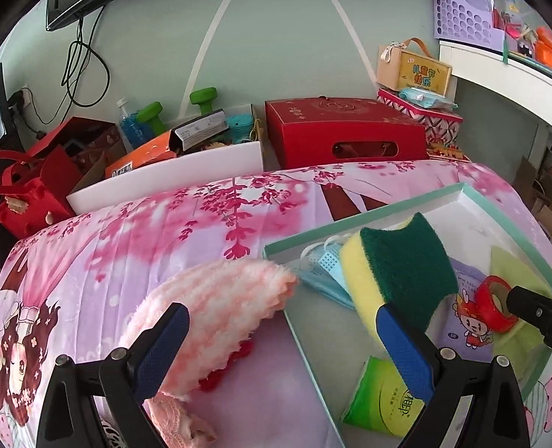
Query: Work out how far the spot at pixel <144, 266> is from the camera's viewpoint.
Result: Approximately 21.8 cm
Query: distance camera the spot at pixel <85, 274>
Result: Approximately 21.0 cm
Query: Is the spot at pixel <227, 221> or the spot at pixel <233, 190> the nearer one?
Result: The spot at pixel <227, 221>
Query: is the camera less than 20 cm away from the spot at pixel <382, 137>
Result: No
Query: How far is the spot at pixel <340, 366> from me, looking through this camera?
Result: Approximately 13.3 cm
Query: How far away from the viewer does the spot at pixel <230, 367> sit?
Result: Approximately 14.0 cm
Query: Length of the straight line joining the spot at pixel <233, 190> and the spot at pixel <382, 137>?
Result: Approximately 31.8 cm
